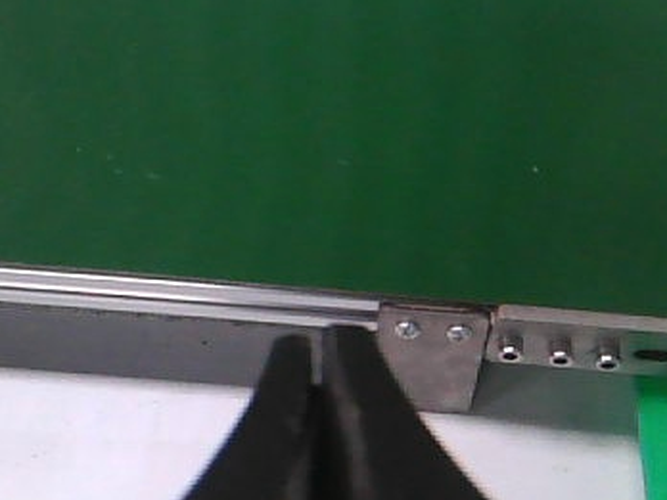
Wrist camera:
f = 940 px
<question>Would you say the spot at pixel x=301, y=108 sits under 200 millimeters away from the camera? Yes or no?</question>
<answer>no</answer>
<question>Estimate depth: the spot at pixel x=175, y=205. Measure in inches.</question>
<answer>about 11.8 inches</answer>
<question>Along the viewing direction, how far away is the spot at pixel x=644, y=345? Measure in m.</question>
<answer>about 0.284 meters</answer>
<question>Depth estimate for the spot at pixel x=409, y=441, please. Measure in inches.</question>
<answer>about 3.5 inches</answer>
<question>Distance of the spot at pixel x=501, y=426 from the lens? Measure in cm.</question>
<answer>about 33.7 centimeters</answer>
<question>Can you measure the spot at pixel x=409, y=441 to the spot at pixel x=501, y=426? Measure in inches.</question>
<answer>about 10.2 inches</answer>
